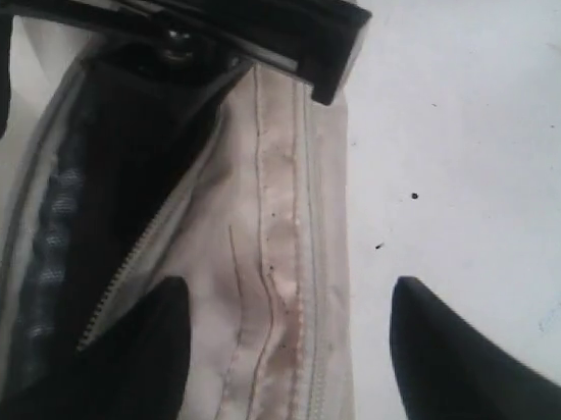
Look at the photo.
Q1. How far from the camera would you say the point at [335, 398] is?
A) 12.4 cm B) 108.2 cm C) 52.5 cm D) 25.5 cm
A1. D

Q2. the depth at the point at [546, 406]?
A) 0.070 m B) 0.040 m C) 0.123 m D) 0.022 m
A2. A

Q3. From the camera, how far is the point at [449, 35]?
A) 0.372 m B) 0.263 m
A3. A

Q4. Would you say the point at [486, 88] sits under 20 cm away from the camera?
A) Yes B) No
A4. B

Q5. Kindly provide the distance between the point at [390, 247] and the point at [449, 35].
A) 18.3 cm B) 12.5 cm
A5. A

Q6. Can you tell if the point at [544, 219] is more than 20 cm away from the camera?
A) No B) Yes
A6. B

